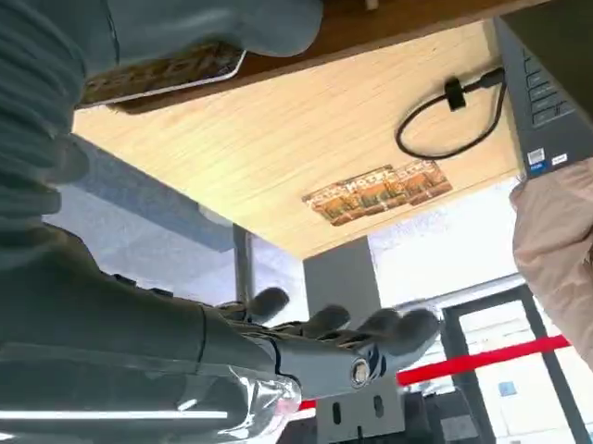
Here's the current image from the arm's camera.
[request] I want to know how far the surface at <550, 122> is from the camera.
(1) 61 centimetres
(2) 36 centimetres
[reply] 2
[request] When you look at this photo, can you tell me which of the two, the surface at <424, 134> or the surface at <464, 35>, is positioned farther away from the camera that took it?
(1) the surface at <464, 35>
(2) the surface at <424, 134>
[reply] 2
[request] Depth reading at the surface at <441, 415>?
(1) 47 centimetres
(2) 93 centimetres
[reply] 2
